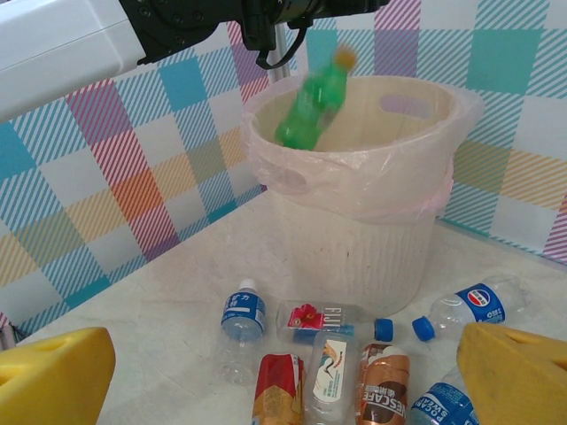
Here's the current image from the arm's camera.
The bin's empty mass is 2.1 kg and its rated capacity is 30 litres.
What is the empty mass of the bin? The bin's empty mass is 2.1 kg.
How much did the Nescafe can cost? The photo can't show what the can cost.
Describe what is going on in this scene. A green bottle is at the mouth of a cream bin lined with a thin pinkish bag, beneath part of a robotic arm. Several plastic bottles and a couple of cans lie on the pale surface in front of the bin. The wall behind has a colourful checked pattern, and yellow gripper fingers show at the lower corners.
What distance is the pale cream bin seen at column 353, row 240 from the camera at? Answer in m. 0.420 metres or so.
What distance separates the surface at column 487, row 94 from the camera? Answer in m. 0.544 metres.
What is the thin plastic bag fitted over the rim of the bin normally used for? It is normally used to line the bin so that rubbish can be collected and removed cleanly.
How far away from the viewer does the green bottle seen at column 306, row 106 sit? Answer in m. 0.420 metres from the camera.
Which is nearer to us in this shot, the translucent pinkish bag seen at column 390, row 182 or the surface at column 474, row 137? The translucent pinkish bag seen at column 390, row 182 sits closer.
